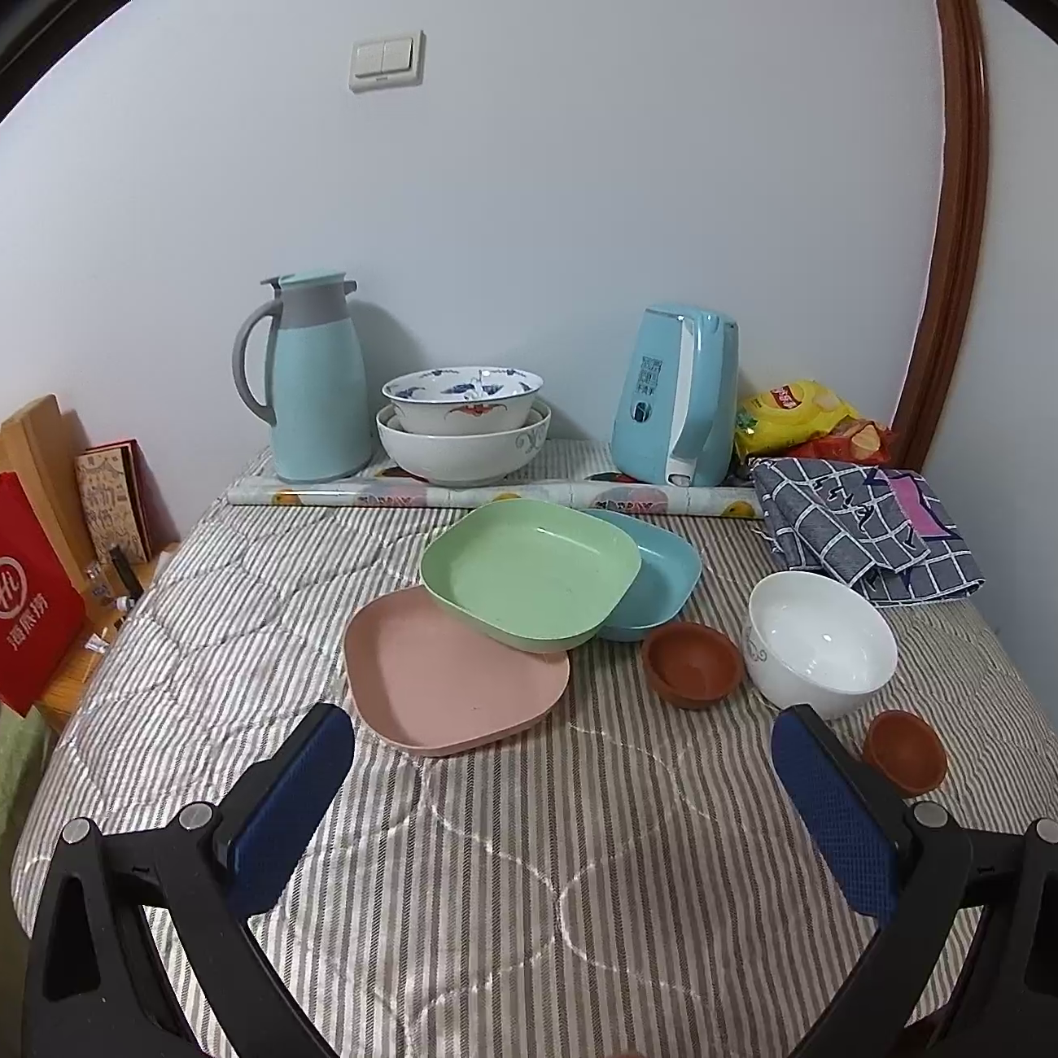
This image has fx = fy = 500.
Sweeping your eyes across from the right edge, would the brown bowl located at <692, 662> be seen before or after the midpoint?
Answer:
before
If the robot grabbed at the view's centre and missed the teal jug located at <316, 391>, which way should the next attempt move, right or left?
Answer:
left
